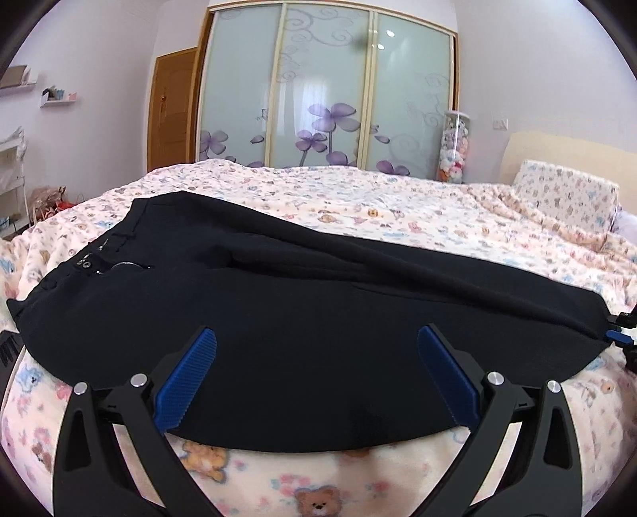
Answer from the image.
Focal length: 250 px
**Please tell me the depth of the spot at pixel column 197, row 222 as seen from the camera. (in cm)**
38 centimeters

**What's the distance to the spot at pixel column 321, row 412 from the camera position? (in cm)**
13 centimeters

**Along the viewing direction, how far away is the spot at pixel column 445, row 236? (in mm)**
460 millimeters

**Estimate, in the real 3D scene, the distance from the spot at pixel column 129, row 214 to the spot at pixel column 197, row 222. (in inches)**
8 inches

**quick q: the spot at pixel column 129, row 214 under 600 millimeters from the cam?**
yes

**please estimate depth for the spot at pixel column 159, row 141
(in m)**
2.36 meters

